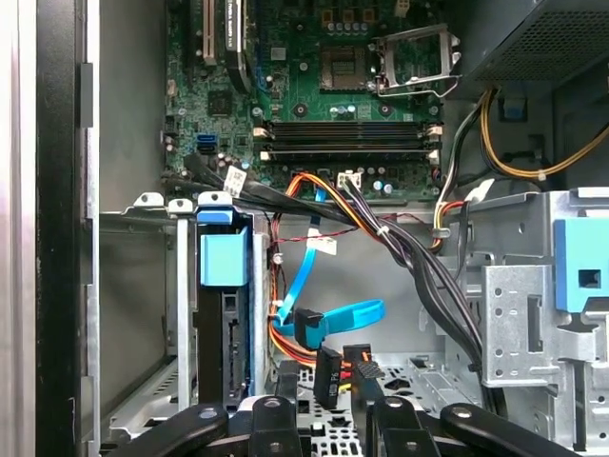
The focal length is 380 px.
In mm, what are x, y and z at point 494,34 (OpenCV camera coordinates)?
(130, -134, 254)

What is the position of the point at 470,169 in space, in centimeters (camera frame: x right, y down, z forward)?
(15.3, -5.7, 34.2)

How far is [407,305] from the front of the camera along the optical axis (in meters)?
0.350

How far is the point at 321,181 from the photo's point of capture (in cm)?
29.1

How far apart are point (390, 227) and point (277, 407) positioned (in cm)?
19.4

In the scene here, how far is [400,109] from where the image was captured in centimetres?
33.4

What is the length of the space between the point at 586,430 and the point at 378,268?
0.191 m

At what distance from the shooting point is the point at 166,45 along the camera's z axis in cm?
33.6

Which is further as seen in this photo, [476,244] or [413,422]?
[476,244]

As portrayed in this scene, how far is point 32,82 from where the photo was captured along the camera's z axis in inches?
13.99

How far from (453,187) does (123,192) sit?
262 millimetres

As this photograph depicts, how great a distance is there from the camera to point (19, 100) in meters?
0.355

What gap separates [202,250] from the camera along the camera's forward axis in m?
0.191

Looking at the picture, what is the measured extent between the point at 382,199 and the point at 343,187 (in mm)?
52

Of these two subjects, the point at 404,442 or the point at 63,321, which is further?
the point at 63,321

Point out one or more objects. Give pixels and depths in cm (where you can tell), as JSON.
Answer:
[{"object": "cage walls", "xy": [182, 314], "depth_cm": 19.5}, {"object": "blue data cable", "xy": [352, 312]}, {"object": "motherboard", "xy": [314, 94], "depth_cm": 33.5}, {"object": "disk", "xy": [225, 323], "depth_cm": 19.7}, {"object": "cable plugs", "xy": [328, 367]}]

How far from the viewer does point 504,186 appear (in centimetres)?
33.9

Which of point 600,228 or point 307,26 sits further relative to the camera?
point 307,26
